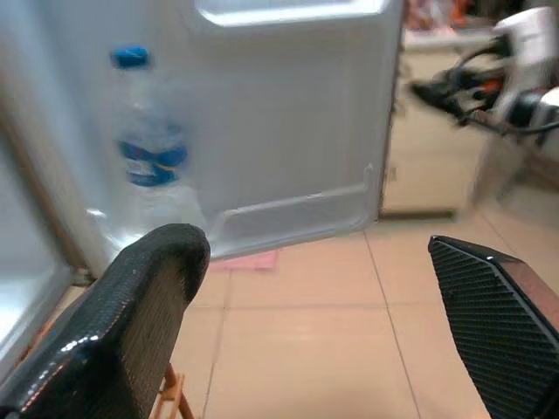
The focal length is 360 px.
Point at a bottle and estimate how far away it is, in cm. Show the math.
Position in the image: (158, 185)
Edges: (116, 142), (185, 135)
Size in pixels = sqrt((185 - 116)^2 + (142 - 135)^2) = 69 px
Physical size ≈ 5.9 cm
Depth = focal length * physical size / size in pixels = 360 * 5.9 / 69 = 30.8 cm
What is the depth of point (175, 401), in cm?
72.7
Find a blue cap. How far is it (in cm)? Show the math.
Position in the image: (134, 56)
Edges: (112, 59), (148, 54)
Size in pixels = sqrt((148 - 112)^2 + (59 - 54)^2) = 36 px
Physical size ≈ 2.6 cm
Depth = focal length * physical size / size in pixels = 360 * 2.6 / 36 = 26.0 cm
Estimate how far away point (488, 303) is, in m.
0.07
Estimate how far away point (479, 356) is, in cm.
7.8
